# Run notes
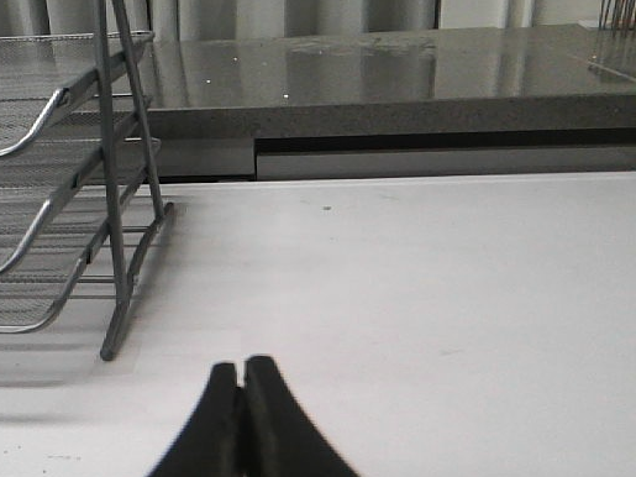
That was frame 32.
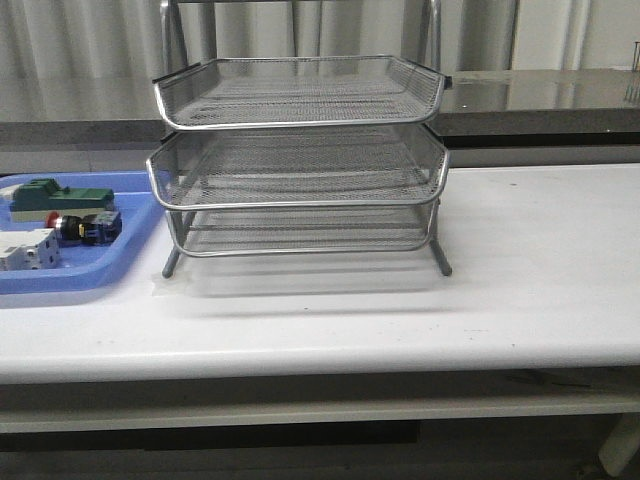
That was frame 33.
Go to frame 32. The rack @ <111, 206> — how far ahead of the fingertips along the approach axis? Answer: 0.347m
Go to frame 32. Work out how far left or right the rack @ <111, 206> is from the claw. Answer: left by 0.102m
